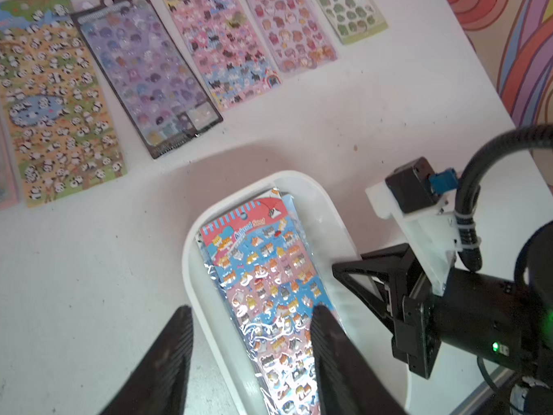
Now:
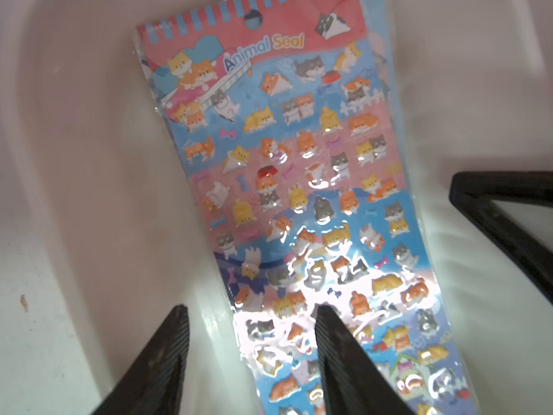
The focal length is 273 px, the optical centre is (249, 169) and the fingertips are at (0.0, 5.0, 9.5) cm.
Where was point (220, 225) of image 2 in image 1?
[242, 311]
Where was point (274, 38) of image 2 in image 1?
[253, 222]
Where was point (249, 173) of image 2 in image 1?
[251, 282]
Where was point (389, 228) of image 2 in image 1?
[313, 293]
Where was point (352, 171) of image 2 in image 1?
[293, 272]
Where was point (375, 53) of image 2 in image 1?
[292, 219]
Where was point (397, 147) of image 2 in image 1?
[309, 257]
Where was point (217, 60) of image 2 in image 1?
[232, 236]
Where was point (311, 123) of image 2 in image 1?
[273, 254]
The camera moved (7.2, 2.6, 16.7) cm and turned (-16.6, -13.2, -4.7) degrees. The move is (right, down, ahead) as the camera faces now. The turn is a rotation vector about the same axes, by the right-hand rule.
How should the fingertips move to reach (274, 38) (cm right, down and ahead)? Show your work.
In image 1: (253, 222)
Lens distortion: small, but non-square pixels can throw off triangulation
Depth by eye ≈ 11.8 cm
Right of the camera ≈ 1.1 cm
Down from the camera ≈ -5.3 cm
From the fingertips = (right, down, depth) − fingertips = (1.1, -5.3, 11.8) − (0.0, 5.0, 9.5) = (1.1, -10.3, 2.3) cm
Between the fingers? no
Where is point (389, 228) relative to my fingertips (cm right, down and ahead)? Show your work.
In image 1: (313, 293)
Lens distortion: small, but non-square pixels can throw off triangulation
Depth by eye ≈ 13.6 cm
Right of the camera = (x − centre x) × depth / focal length = (389 − 249) × 13.6 / 273 = 7.0 cm
Down from the camera = (y − centre y) × depth / focal length = (228 − 169) × 13.6 / 273 = 2.9 cm
From the fingertips = (right, down, depth) − fingertips = (7.0, 2.9, 13.6) − (0.0, 5.0, 9.5) = (7.0, -2.1, 4.1) cm
Between the fingers? no
